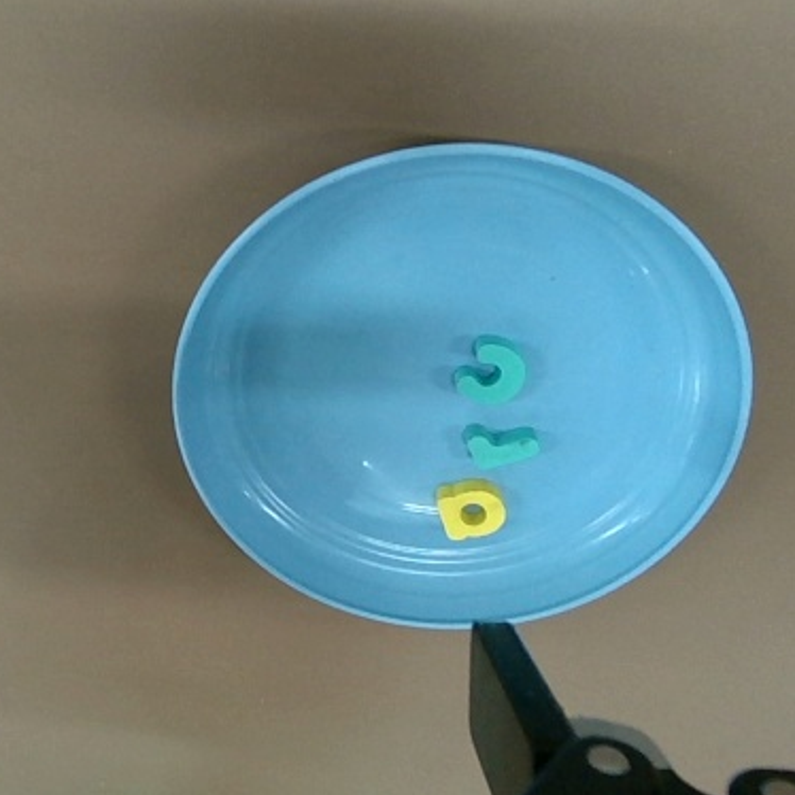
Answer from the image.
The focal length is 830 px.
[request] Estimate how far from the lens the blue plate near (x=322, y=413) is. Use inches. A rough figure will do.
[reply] 12 in
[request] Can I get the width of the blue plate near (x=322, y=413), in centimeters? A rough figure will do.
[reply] 19 cm
